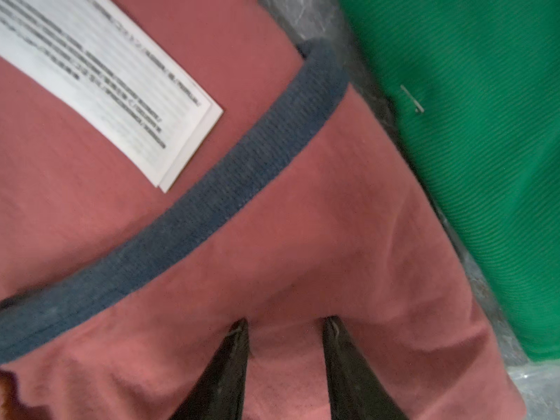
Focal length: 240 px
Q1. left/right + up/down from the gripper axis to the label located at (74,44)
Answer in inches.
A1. The sideways and vertical offset from the gripper's axis to the label located at (74,44) is 2.4 in left and 3.8 in up.

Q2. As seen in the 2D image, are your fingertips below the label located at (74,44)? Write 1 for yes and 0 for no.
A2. 1.

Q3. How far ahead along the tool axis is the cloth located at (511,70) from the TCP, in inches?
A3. Still 1.4 in.

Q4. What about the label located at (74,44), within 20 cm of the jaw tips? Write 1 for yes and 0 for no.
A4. 1

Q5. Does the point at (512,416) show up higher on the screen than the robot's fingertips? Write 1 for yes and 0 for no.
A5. 0.

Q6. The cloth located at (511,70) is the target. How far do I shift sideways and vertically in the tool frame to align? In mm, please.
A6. It's 84 mm right and 90 mm up in the gripper's frame.

